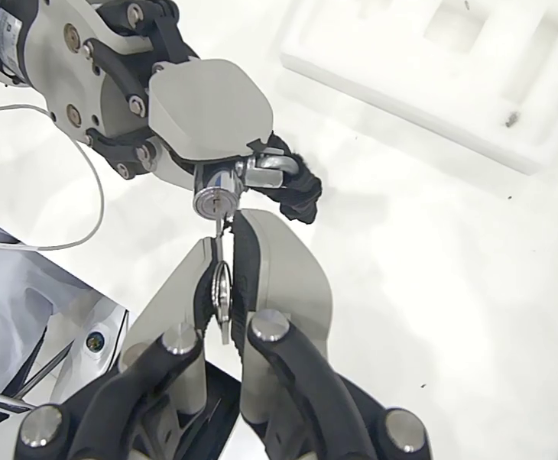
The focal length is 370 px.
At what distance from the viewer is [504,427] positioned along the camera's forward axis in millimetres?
419

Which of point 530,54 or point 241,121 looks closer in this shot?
point 241,121

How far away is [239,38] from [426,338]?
1.444 ft

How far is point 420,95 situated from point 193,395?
409 millimetres

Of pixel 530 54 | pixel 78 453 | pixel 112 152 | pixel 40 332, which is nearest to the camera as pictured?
pixel 78 453

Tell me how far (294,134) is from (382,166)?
113 millimetres

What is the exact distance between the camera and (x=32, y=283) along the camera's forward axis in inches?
25.75

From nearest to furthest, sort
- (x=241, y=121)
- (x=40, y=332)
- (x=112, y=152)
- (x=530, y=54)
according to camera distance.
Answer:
(x=241, y=121) → (x=112, y=152) → (x=530, y=54) → (x=40, y=332)

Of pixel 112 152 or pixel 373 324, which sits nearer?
pixel 112 152

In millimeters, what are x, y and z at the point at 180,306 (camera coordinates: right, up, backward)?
(-28, -21, -99)

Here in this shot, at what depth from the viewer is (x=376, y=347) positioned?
0.445 meters

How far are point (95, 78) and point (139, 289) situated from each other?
39.0 cm

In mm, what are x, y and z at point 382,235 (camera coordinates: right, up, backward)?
(120, -8, -446)

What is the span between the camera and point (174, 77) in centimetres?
14.5

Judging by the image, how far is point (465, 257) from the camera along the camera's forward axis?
0.430 meters

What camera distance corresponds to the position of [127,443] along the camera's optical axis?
62 millimetres

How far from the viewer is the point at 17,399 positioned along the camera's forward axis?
29.35 inches

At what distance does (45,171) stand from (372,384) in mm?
556

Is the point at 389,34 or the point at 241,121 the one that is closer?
the point at 241,121

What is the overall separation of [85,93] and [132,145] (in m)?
0.035

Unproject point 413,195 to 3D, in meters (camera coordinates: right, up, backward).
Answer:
(0.154, 0.039, -0.440)

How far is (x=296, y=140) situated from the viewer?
46.4 cm

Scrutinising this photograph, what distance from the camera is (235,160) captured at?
6.04 inches
